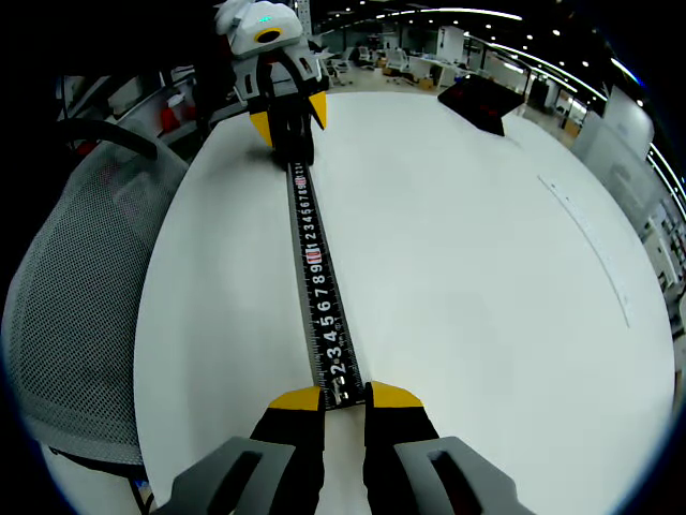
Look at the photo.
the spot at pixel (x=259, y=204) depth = 21.5 cm
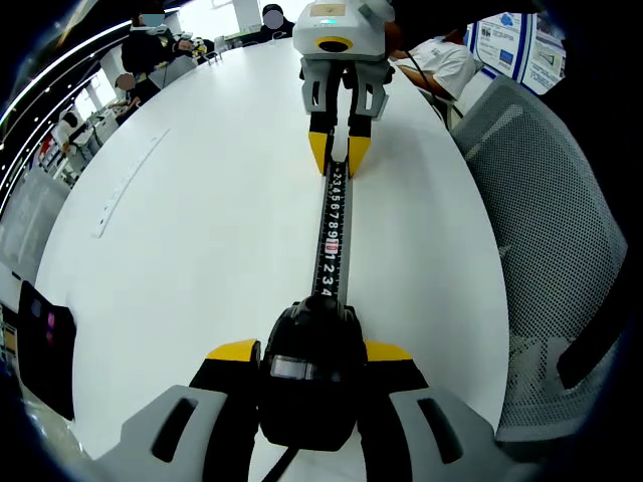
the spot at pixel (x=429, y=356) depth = 14.4 cm
